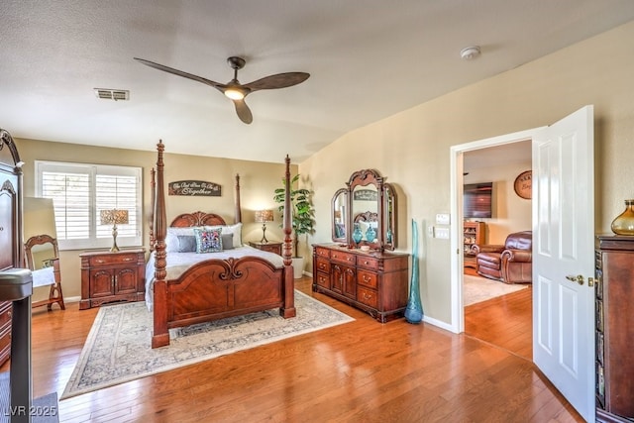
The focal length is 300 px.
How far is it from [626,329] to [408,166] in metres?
2.66

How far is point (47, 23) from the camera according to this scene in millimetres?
2076

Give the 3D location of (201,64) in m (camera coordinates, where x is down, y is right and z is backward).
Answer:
(-1.33, -1.04, -2.69)

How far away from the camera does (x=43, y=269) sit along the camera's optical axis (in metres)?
3.92

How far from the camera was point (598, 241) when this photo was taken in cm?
208

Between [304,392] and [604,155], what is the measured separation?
2.97m

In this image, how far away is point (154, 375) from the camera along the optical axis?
2.58m

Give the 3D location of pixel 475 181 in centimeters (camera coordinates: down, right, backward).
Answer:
(-75, 397, -749)

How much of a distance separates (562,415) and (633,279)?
1.06 metres

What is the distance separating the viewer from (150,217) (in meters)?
5.23

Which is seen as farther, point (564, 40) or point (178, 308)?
point (178, 308)

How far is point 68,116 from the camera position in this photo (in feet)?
12.4

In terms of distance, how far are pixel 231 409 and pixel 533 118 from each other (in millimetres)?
3574

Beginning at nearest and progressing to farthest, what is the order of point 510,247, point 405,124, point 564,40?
point 564,40 → point 405,124 → point 510,247

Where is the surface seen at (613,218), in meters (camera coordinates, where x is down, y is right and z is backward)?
(0.05, 2.23, -2.24)

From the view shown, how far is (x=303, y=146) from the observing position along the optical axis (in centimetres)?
574

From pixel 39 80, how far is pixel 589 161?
15.3 ft

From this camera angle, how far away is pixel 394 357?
2.89 m

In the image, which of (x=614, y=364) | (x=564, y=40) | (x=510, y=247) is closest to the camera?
(x=614, y=364)

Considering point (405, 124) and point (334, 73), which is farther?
point (405, 124)

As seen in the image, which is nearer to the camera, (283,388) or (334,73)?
(283,388)

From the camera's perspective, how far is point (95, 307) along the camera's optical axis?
4371 mm

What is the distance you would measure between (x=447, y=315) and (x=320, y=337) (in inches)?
60.8
